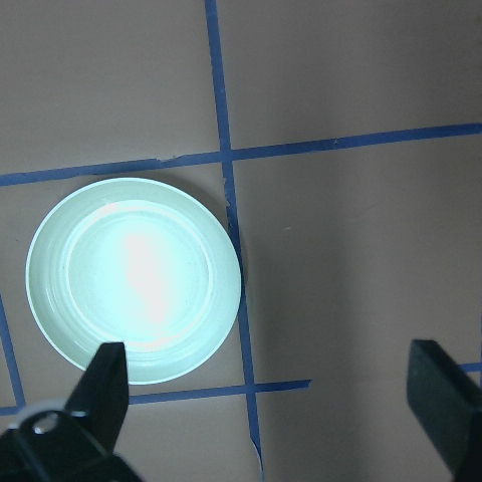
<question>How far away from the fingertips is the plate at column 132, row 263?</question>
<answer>0.306 m from the fingertips.</answer>
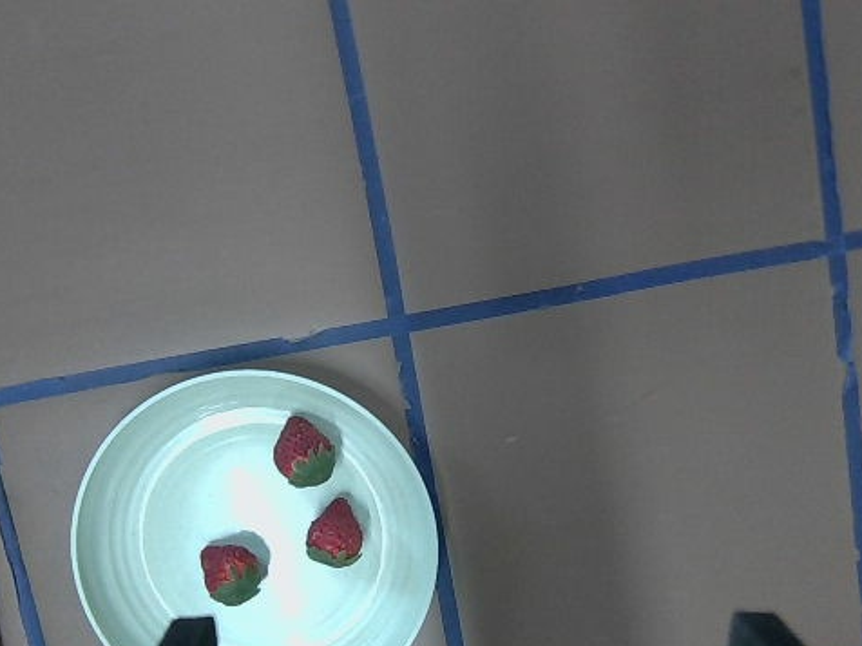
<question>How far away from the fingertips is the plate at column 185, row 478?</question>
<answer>0.337 m from the fingertips.</answer>
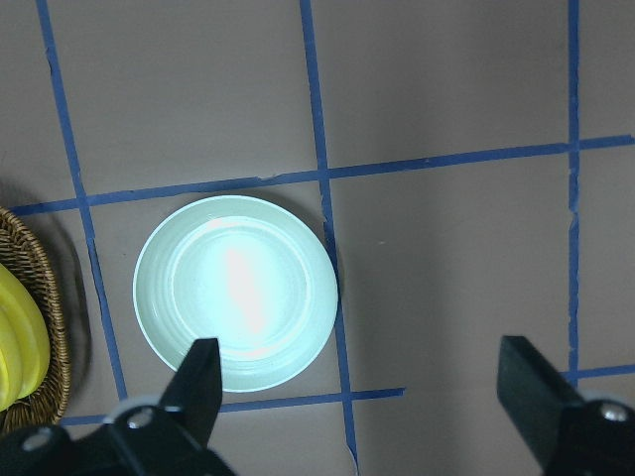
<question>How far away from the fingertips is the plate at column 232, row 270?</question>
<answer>0.319 m from the fingertips.</answer>
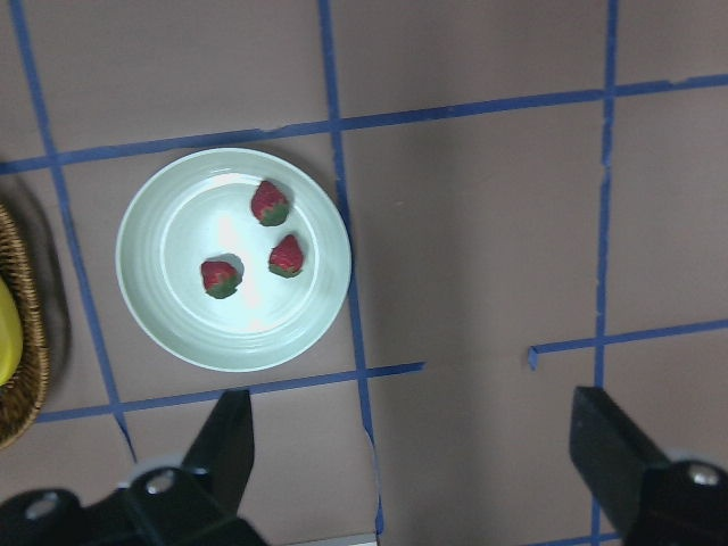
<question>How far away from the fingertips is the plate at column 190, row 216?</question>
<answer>0.355 m from the fingertips.</answer>
